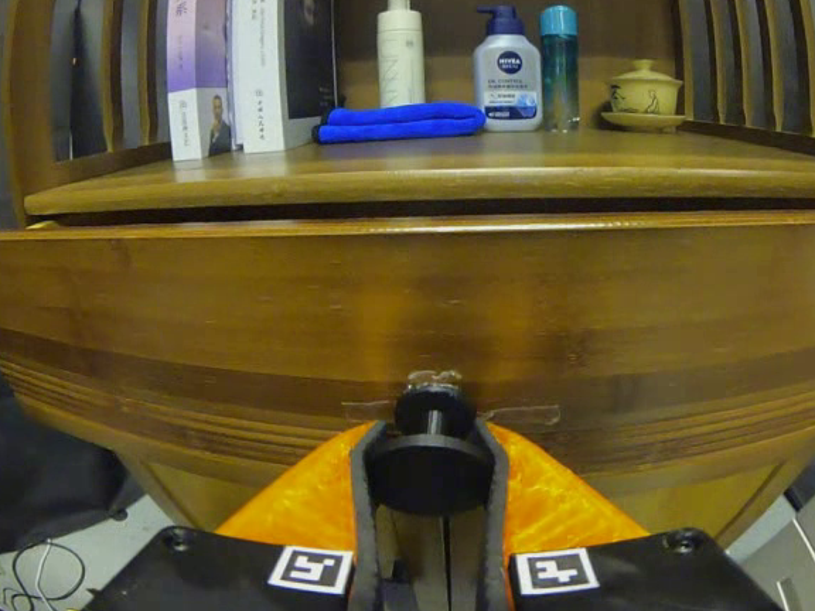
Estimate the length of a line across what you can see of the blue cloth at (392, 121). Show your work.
Real size ≈ 13.3 cm
Opposite edges: (318, 126), (485, 117)
Size in pixels = √((485 − 318)² + (126 − 117)²) = 167 px
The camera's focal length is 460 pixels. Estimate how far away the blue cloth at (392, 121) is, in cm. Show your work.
Depth = focal length × real size / size in pixels = 460 × 13.3 / 167 = 36.6 cm
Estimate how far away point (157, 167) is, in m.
0.285
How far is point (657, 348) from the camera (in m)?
0.142
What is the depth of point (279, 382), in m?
0.154
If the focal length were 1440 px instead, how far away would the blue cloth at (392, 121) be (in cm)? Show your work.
Depth = focal length × real size / size in pixels = 1440 × 13.3 / 167 = 114.7 cm
